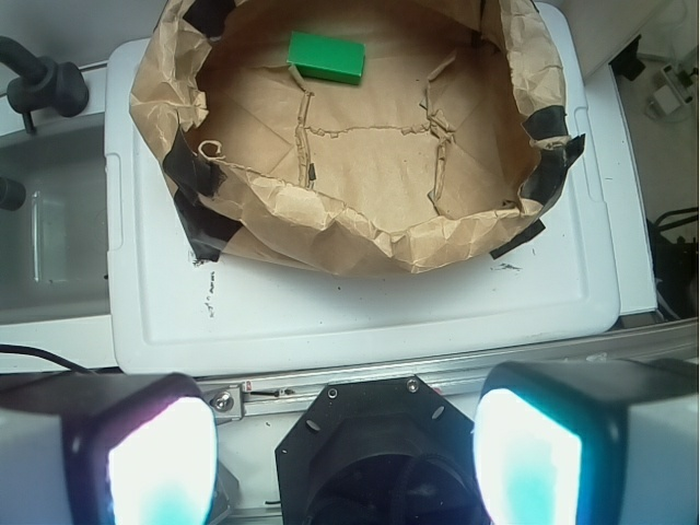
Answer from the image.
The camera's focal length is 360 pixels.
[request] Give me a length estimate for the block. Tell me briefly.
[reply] The maximum extent of the block is roughly 6.2 cm.
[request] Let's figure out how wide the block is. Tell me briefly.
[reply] Edge to edge, the block spans 3.6 cm.
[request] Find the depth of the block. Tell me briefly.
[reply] In this image, the depth of the block is roughly 28.9 cm.
